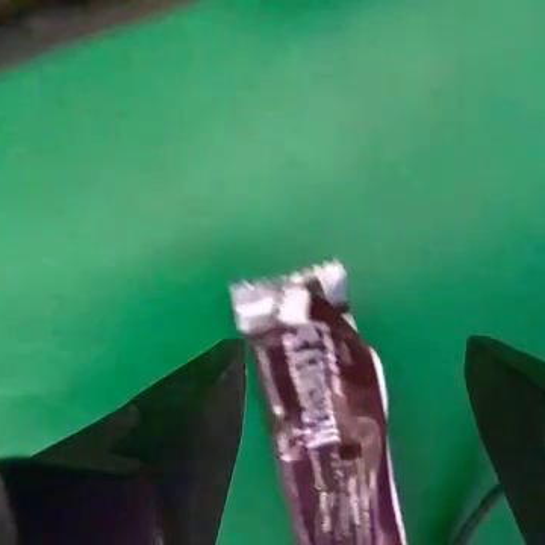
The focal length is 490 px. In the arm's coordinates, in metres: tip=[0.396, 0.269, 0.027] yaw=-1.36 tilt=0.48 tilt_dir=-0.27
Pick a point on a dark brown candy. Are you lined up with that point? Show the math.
Dark brown candy: pixel (321, 397)
Spot straight below the gripper: (341, 351)
Offset right in the image: about -0.004 m
Offset up in the image: about -0.011 m
Image right, in the arm's axes = (cos(yaw), sin(yaw)) = (cos(-1.36), sin(-1.36)) = (0.209, -0.978)
Image up, in the arm's axes = (-sin(yaw), cos(yaw)) = (0.978, 0.209)
Move = offset right * image right + offset up * image up = -0.004 * (0.209, -0.978) + (-0.011) * (0.978, 0.209) = (-0.012, 0.002) m
Target = tip + move = (0.396, 0.269) + (-0.012, 0.002) = (0.384, 0.271) m
Distance to move = sqrt((-0.012)^2 + 0.002^2) = 0.012 m
Lined up (within 0.02 m)? 0.012 < 0.02, so yes
